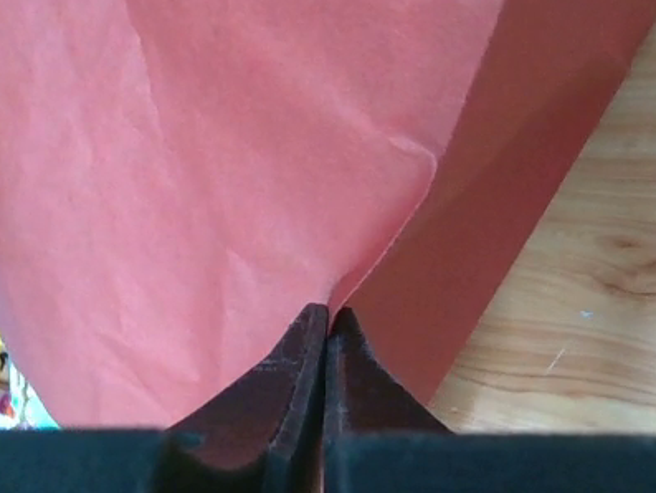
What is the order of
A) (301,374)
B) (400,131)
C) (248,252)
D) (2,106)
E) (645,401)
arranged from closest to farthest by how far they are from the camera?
(301,374), (400,131), (248,252), (645,401), (2,106)

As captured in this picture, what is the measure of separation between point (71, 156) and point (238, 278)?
84 millimetres

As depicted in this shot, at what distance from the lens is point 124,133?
20.5 centimetres

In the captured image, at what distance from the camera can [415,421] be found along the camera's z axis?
0.082 m

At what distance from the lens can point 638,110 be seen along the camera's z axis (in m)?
0.194

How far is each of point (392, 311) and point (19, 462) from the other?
12.7cm

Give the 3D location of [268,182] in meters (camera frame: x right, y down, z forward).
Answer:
(-0.015, -0.017, 0.169)

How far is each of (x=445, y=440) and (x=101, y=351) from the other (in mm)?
211

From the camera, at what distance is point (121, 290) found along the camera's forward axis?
8.40 inches

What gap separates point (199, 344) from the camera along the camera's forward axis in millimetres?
193

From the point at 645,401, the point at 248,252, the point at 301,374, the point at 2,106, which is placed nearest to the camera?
the point at 301,374

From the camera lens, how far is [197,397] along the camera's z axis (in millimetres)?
198

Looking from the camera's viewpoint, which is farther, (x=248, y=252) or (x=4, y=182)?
(x=4, y=182)

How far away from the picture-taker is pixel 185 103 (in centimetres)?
18.7

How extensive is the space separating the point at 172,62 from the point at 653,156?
0.148 m

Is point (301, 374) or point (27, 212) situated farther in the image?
point (27, 212)

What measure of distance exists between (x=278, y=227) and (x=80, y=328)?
0.337ft

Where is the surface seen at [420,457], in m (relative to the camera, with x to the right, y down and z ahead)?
(0.005, 0.011, 0.033)

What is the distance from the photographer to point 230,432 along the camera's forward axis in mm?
78

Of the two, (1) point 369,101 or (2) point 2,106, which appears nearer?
(1) point 369,101

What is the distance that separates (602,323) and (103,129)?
0.177m

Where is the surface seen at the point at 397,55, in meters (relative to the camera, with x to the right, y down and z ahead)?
(0.016, -0.044, 0.147)

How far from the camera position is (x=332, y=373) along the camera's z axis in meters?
0.102
